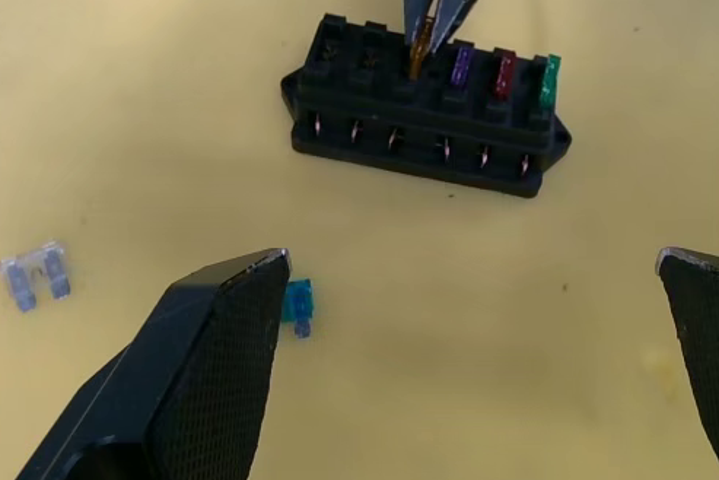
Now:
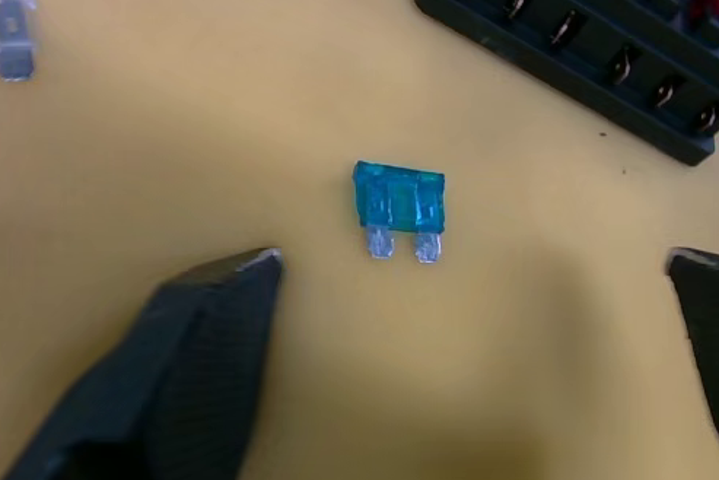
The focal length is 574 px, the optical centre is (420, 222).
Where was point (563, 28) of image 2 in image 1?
[391, 138]
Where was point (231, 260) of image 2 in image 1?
on the gripper
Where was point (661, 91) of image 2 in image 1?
[482, 155]
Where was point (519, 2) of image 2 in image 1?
[354, 132]
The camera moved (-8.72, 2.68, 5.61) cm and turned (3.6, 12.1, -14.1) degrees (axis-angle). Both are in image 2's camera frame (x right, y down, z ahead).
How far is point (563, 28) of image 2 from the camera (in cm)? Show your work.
Same point in image 1: (391, 138)
Lens distortion: small
Corrected for the turn = (391, 138) rotated by (-3.6, -12.1, 14.1) degrees = (286, 153)
Disparity in x = 286 − 563 = -277 px
Pixels from centre = 286 − 420 = -134 px
Depth = (focal length × move right − pixels from centre × move ahead) ÷ disparity = (574 × (-8.72) − (-134) × 5.61) ÷ (-277) = (-5005.28 − (-751.74)) ÷ (-277) = -4253.54 ÷ (-277) = 15.4 cm
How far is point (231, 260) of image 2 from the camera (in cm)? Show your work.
Same point in image 1: it moves with the camera, so can't triangulate
Depth by eye ≈ 8.7 cm
